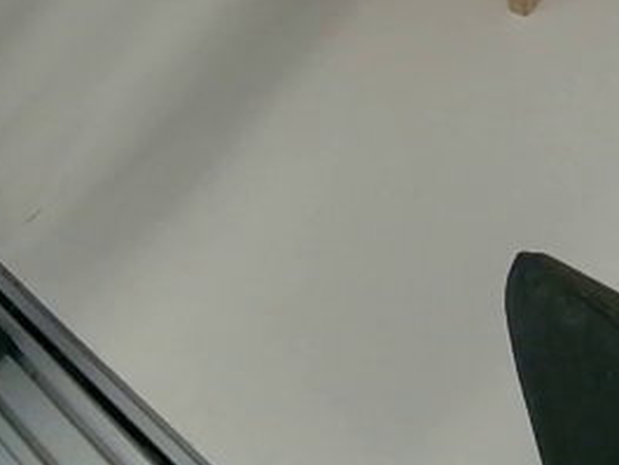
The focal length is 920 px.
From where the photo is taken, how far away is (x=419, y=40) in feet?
2.210

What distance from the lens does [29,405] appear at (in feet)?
2.014

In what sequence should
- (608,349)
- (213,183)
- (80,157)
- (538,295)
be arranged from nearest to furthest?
(608,349) < (538,295) < (213,183) < (80,157)

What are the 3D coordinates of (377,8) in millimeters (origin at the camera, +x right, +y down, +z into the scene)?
(52, -175, 705)

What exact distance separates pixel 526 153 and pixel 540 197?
35 millimetres

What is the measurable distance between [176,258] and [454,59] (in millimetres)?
242

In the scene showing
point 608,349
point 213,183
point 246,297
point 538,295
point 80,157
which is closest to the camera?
point 608,349

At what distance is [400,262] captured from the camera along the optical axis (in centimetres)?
58.3

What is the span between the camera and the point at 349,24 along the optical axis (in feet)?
2.313

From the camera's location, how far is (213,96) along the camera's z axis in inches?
27.89

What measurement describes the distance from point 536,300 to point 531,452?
0.385 metres

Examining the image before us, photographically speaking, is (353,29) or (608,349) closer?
(608,349)

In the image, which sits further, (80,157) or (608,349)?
(80,157)

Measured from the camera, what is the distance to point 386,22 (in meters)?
0.694

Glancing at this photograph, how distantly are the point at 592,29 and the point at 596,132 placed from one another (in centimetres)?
8.7

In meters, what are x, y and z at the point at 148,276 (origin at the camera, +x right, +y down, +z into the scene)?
(-0.113, 0.030, 0.638)

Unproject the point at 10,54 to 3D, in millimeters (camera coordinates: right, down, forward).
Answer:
(-276, -164, 820)

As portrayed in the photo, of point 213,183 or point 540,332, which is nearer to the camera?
point 540,332

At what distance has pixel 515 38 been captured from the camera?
0.647 m

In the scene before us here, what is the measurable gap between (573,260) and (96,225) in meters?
0.340

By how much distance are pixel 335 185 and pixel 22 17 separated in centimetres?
40.2

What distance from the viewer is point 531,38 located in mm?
643

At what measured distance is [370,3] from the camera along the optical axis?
2.330 feet
